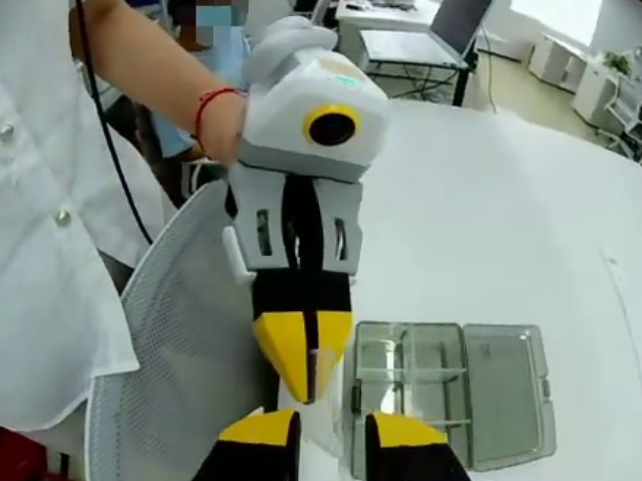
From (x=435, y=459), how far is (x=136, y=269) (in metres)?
0.263

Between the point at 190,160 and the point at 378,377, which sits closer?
the point at 378,377

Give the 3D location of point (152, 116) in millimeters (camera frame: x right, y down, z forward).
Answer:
(-477, -367, 741)

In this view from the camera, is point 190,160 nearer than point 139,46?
No

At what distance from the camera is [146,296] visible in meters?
0.236

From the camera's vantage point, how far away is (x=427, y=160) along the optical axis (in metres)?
0.550

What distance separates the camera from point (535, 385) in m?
0.262

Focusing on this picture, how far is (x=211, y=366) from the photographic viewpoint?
27.3 cm

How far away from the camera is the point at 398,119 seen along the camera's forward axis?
649mm

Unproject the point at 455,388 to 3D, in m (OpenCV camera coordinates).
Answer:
(0.143, 0.154, 0.278)

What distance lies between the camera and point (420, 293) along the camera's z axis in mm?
375

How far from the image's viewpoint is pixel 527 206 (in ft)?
1.551

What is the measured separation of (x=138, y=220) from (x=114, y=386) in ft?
0.488

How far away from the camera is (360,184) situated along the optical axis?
0.194 metres

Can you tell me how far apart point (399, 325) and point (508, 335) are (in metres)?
0.140

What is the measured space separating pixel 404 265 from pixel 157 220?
1.012 ft

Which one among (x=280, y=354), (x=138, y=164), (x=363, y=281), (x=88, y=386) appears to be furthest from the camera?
(x=363, y=281)

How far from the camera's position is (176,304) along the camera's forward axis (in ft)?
0.859

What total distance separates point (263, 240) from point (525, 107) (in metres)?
3.404

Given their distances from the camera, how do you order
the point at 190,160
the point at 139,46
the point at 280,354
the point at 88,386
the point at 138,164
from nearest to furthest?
the point at 280,354 → the point at 88,386 → the point at 139,46 → the point at 138,164 → the point at 190,160

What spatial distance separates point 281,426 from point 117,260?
22.8 centimetres

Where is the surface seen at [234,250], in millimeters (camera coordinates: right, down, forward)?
(-44, 5, 152)
